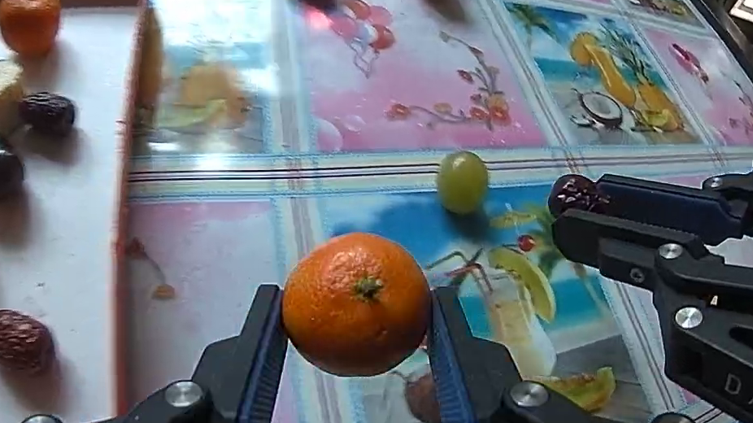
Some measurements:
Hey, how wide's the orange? I'd estimate 1.3 inches.
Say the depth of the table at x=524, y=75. Around 11.1 inches.
